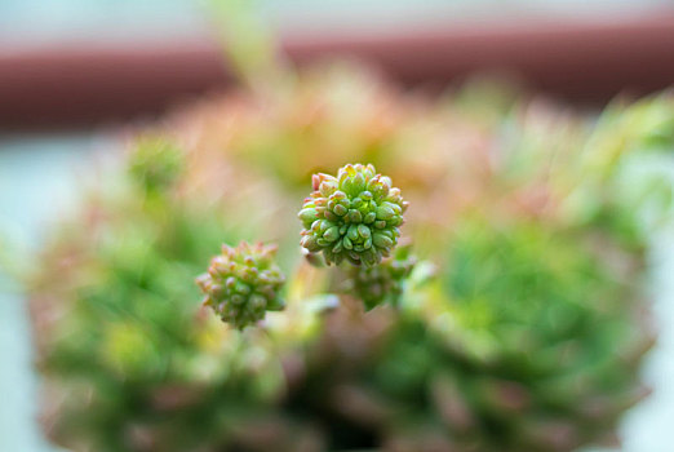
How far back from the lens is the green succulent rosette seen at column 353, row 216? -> 0.231 m
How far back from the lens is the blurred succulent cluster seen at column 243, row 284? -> 0.255 m
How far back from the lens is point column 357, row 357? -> 0.339 m
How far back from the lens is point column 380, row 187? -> 0.236 m
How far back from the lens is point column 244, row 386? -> 0.339 m
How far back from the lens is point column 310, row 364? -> 0.339 m
